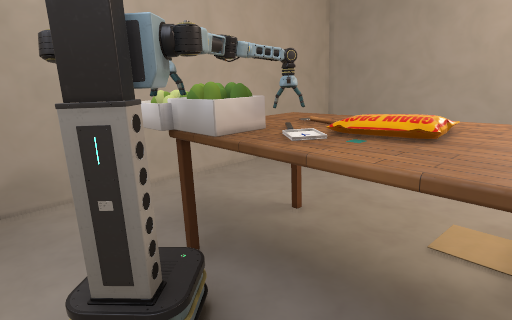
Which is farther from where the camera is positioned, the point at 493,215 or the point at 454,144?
the point at 493,215

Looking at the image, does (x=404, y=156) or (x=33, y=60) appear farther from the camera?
(x=33, y=60)

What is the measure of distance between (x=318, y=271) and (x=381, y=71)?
10.938 ft

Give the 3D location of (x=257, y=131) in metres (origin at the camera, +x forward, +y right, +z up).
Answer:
(1.499, 0.007, 0.134)

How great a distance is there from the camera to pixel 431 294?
141.7 centimetres

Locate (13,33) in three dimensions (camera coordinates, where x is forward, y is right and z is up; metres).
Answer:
(2.335, -1.770, 0.923)

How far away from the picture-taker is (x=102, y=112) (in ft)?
3.01

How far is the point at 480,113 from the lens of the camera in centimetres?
342.4

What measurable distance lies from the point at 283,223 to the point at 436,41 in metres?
2.94

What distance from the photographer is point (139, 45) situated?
98.9 cm

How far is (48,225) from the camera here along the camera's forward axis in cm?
231.1

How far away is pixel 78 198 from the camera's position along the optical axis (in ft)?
3.25

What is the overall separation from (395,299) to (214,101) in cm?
116.2

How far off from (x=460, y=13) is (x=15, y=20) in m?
4.10

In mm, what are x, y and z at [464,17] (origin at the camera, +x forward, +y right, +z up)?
(3373, 2198, 1502)

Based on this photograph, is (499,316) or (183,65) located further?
(183,65)

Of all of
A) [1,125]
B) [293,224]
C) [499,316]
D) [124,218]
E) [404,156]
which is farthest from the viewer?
[1,125]

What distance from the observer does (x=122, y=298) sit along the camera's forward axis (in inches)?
41.86

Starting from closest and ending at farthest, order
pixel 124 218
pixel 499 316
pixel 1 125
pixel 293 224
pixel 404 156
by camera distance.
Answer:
pixel 404 156
pixel 124 218
pixel 499 316
pixel 293 224
pixel 1 125

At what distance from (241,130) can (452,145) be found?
0.83 m

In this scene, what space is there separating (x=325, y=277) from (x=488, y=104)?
9.804 feet

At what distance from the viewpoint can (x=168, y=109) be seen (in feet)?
5.38

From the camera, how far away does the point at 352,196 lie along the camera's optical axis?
2.63 m
